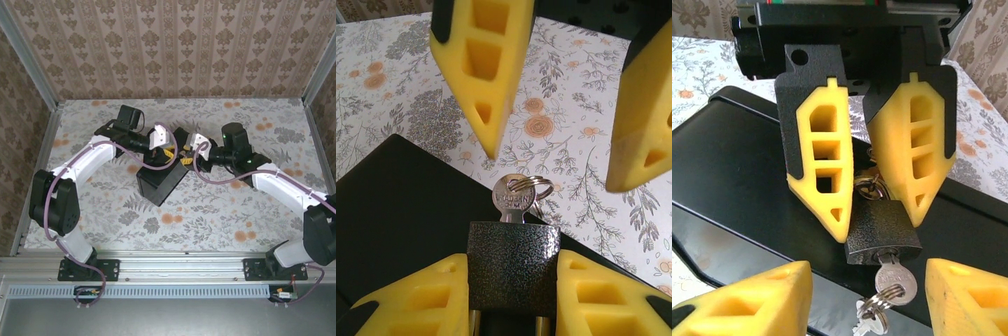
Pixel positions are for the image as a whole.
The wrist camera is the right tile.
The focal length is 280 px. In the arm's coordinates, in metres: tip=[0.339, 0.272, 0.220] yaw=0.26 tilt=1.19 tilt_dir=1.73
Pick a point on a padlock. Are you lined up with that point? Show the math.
Padlock: at (881, 235)
Spot straight below the gripper: (851, 299)
Offset right in the picture ≈ 0.008 m
Offset up in the picture ≈ 0.019 m
Picture right, in the arm's axes = (cos(yaw), sin(yaw)) = (cos(0.26), sin(0.26)) = (0.966, 0.257)
Picture up, in the arm's axes = (-sin(yaw), cos(yaw)) = (-0.257, 0.966)
Move = offset right × picture right + offset up × picture up = 0.008 × (0.966, 0.257) + 0.019 × (-0.257, 0.966) = (0.003, 0.020) m
Goal = tip + move = (0.339, 0.272) + (0.003, 0.020) = (0.342, 0.292) m
Length of the move = √(0.003² + 0.020²) = 0.02022 m
Lined up (within 0.02 m)? 0.02022 ≥ 0.02, so no
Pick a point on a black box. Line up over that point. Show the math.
Black box: at (743, 175)
Spot straight below the gripper: (851, 299)
Offset right in the picture ≈ -0.057 m
Offset up in the picture ≈ 0.057 m
Picture right, in the arm's axes = (cos(yaw), sin(yaw)) = (cos(0.26), sin(0.26)) = (0.966, 0.257)
Picture up, in the arm's axes = (-sin(yaw), cos(yaw)) = (-0.257, 0.966)
Move = offset right × picture right + offset up × picture up = -0.057 × (0.966, 0.257) + 0.057 × (-0.257, 0.966) = (-0.070, 0.040) m
Goal = tip + move = (0.339, 0.272) + (-0.070, 0.040) = (0.269, 0.312) m
Length of the move = √((-0.070)² + 0.040²) = 0.081 m
Lined up already (within 0.02 m)? 0.081 ≥ 0.02, so no
